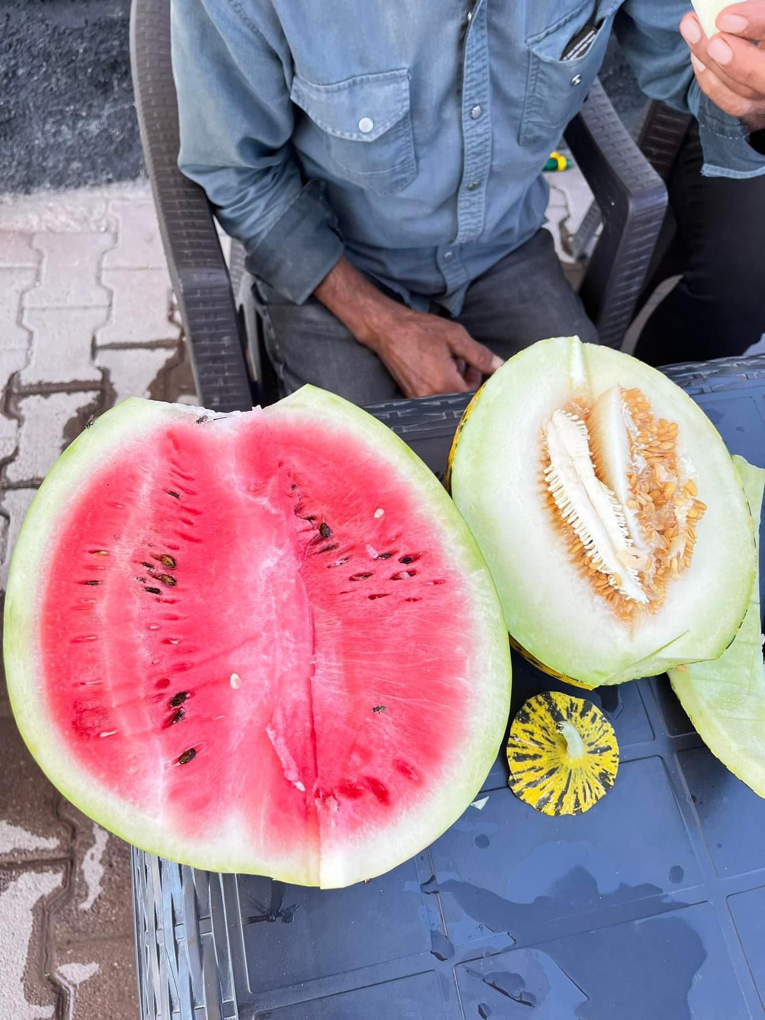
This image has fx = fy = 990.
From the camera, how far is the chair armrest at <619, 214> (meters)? 0.954 meters
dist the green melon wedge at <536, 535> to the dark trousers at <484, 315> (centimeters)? 40.1 centimeters
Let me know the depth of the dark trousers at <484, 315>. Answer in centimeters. 101.4 centimeters
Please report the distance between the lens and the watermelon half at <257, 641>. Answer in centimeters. 62.0 centimeters
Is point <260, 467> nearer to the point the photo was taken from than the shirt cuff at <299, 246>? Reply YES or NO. YES
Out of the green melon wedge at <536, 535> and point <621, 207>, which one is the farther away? point <621, 207>
